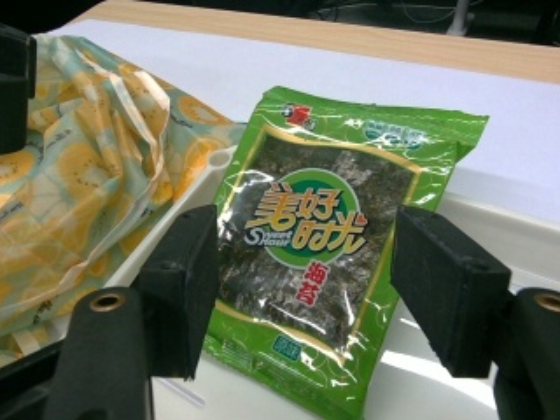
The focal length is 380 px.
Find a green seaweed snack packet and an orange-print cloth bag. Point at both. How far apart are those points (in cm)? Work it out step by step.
Green seaweed snack packet: pixel (338, 160), depth ≈ 18.8 cm
Orange-print cloth bag: pixel (28, 221), depth ≈ 19.5 cm
Difference in the image plane ≈ 16.1 cm
Depth difference = 19.5 − 18.8 = 0.7 cm
Total distance = √(difference in the image plane² + depth difference²) = √(16.1² + 0.7²) = 16.1 cm
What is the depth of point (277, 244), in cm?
18.6
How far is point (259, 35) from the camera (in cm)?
43.0
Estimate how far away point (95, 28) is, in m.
0.462
